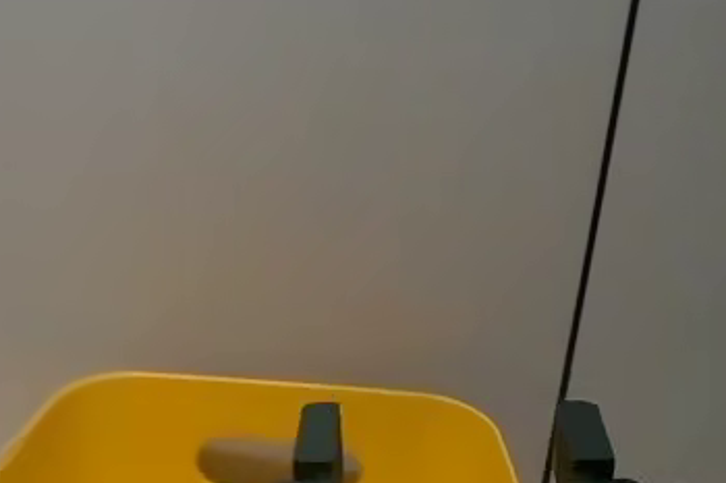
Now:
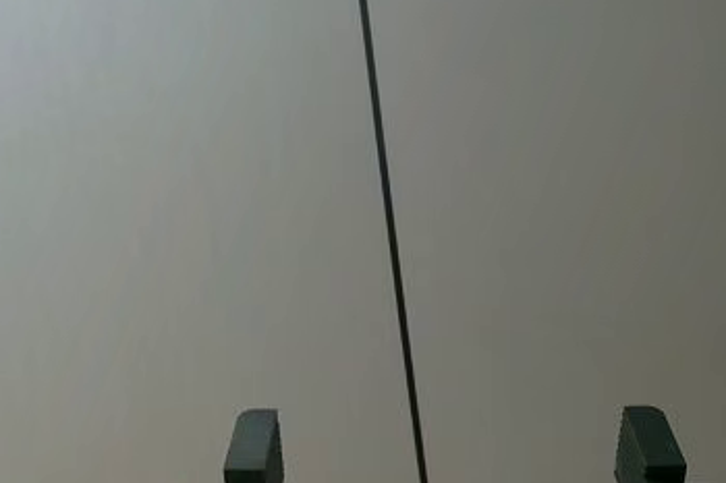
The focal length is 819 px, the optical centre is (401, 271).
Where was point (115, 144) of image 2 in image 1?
out of view
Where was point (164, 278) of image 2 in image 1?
out of view
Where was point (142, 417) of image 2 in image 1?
out of view
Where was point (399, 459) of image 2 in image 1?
[603, 46]
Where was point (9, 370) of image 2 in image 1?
out of view
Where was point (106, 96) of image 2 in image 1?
out of view
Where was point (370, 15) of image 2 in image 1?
out of view
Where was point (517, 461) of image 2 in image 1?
out of view
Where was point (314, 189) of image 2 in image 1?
out of view
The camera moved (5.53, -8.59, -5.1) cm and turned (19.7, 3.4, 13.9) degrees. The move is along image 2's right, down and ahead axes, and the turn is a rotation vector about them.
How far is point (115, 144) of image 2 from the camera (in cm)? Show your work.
In image 1: out of view, so can't triangulate
Depth by eye ≈ 39.8 cm
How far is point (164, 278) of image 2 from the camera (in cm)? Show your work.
In image 1: out of view, so can't triangulate
Depth by eye ≈ 40.2 cm
